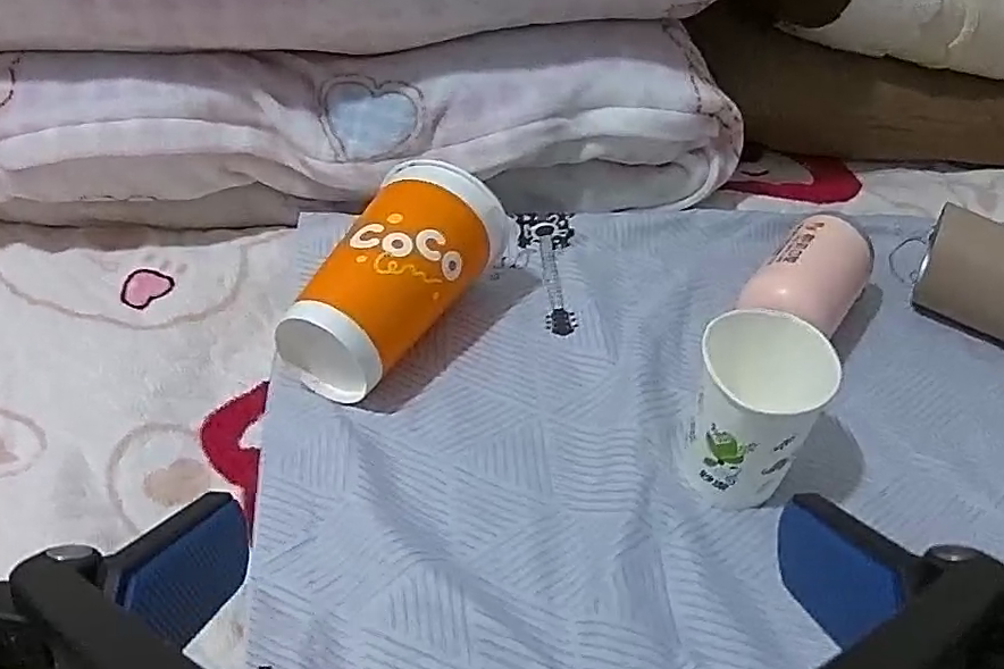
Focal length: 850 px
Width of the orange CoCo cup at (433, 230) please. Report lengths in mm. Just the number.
65
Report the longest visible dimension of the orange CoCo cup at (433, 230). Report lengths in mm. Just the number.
148
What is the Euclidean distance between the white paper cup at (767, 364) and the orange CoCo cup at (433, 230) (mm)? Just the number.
187
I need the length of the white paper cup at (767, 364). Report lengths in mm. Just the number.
97
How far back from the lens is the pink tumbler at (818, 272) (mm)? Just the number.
466
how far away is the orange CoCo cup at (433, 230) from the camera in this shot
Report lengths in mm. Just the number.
451
